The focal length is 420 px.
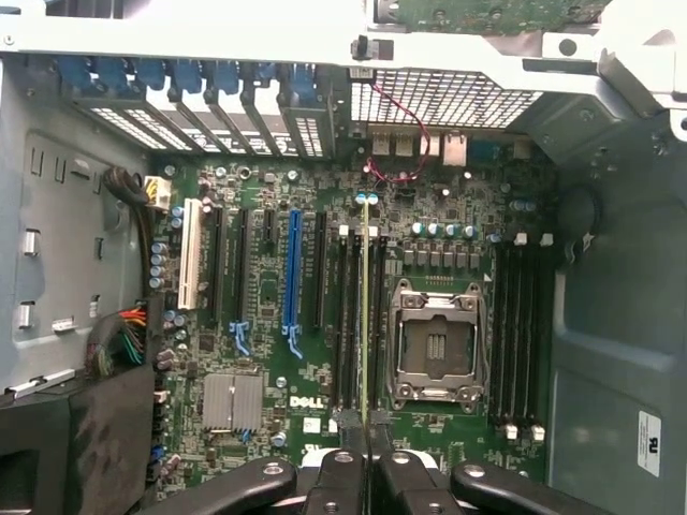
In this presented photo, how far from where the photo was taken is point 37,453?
21.0 cm

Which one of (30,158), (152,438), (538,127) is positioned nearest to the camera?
(30,158)

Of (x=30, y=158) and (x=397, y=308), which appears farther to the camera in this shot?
(x=397, y=308)

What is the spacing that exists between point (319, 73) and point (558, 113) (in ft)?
0.469

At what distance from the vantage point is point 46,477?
21.4cm

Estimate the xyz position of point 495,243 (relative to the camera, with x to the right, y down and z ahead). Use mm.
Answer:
(122, -16, 336)

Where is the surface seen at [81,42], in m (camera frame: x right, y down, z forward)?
(-0.121, -0.102, 0.192)

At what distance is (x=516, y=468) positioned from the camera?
0.333 m

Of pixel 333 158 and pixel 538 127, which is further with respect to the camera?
pixel 333 158

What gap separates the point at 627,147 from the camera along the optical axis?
23.9cm

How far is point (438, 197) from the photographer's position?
339mm

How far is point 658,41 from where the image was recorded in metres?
0.203

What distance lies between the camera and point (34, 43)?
0.633ft

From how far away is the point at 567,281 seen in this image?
1.063 ft

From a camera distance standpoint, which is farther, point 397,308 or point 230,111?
point 397,308

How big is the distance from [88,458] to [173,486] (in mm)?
118

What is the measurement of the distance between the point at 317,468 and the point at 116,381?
0.713 ft

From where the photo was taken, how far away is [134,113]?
25.4 cm

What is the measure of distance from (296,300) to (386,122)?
0.152 m

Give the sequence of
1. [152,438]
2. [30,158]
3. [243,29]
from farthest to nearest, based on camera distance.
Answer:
[152,438], [30,158], [243,29]

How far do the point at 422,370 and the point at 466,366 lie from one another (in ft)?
0.115

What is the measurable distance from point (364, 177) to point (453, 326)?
138 mm

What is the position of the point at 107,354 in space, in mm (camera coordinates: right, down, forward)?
(-152, 60, 272)
